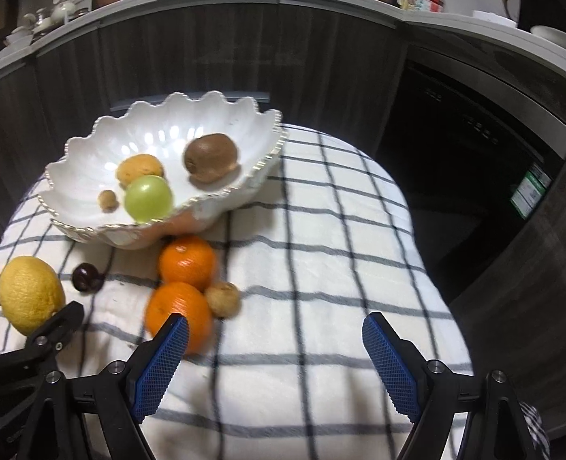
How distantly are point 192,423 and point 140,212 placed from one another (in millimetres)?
170

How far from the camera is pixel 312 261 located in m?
0.221

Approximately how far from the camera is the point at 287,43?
0.594 m

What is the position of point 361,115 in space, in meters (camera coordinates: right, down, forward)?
(0.273, -0.399, 0.772)

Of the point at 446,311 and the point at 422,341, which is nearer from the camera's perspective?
the point at 422,341

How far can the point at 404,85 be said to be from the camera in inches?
23.95

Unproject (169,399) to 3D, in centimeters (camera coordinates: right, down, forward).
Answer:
(-7.5, 11.2, 12.5)

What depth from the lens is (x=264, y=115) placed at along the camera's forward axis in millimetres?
289

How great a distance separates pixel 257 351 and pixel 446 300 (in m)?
0.487

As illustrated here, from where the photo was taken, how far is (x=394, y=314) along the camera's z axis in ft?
0.621

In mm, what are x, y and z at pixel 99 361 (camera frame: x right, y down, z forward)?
(-139, 97, 131)

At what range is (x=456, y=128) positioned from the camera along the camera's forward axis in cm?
41.7

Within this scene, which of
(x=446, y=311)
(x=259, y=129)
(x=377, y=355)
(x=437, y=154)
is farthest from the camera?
(x=437, y=154)

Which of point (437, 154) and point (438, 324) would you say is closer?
point (438, 324)

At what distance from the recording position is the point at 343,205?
11.03 inches

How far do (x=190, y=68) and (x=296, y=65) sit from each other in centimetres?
33.4

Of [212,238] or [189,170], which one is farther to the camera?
[189,170]

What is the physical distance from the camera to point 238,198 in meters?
0.203

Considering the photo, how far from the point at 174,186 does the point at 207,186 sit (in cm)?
4.0

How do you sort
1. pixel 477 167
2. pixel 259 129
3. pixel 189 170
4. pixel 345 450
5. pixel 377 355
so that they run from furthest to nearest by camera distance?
pixel 477 167, pixel 259 129, pixel 189 170, pixel 345 450, pixel 377 355

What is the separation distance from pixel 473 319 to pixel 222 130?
54.7cm

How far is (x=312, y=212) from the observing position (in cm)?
26.7

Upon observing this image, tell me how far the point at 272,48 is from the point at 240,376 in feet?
2.608
